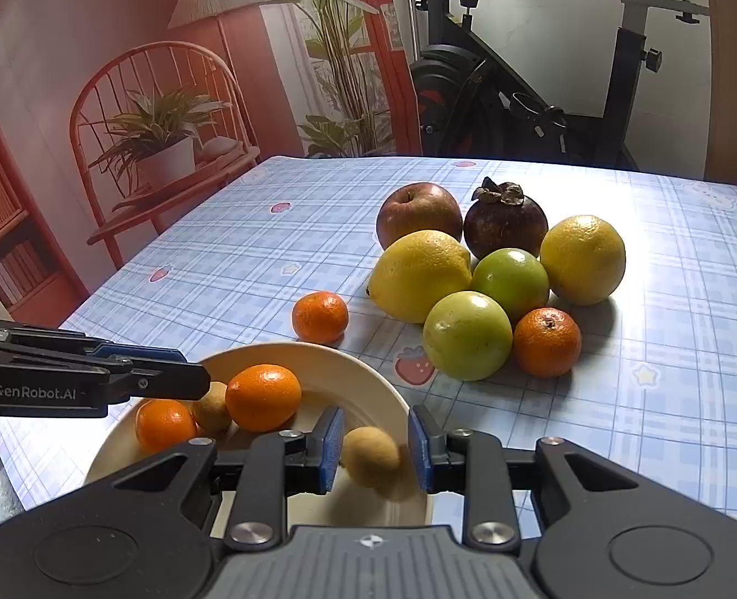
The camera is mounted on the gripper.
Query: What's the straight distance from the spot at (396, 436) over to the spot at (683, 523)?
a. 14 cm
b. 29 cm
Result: a
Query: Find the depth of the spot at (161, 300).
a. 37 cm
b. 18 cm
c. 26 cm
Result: a
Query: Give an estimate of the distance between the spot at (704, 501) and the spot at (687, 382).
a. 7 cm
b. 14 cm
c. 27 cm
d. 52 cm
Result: a
